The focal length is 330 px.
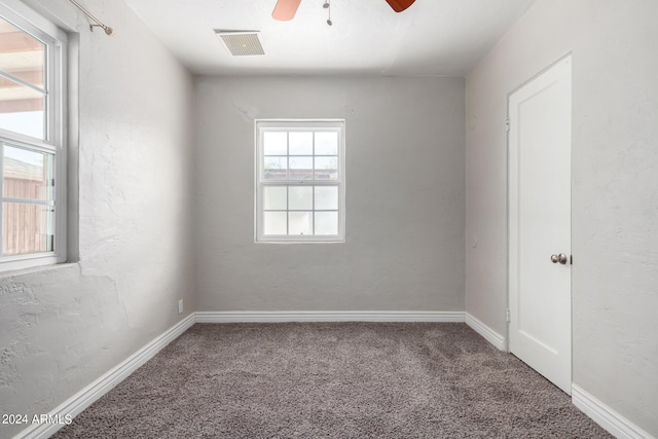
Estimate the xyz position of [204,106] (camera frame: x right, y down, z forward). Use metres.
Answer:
(-1.34, -1.22, 3.55)

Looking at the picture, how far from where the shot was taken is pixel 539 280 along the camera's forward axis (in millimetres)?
2357

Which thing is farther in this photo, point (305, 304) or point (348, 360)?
point (305, 304)

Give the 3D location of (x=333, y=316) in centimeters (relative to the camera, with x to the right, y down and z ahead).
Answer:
(5, 105, 357)

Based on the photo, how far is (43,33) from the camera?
180 cm

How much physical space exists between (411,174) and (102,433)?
3.20 meters

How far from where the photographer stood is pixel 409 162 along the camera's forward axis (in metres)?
3.56

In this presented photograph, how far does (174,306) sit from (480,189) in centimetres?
314

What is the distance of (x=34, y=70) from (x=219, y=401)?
84.1 inches

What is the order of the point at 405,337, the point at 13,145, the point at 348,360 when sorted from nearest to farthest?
the point at 13,145
the point at 348,360
the point at 405,337

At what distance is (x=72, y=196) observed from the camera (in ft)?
6.33

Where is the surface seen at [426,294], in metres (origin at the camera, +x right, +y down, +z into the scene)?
(1.05, 0.81, 3.58)

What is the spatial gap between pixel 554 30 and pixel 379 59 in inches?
57.0

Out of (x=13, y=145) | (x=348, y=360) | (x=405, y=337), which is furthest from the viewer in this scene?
(x=405, y=337)

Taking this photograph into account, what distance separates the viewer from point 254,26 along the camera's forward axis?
2625 millimetres

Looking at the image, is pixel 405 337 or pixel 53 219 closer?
pixel 53 219

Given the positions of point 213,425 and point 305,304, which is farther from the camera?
point 305,304

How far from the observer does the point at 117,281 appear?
7.44 ft

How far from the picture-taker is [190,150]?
347cm

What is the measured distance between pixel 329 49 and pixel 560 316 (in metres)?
2.77

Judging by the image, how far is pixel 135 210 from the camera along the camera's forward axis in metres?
2.48

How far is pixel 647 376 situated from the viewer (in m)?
1.54

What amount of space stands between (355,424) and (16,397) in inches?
64.5
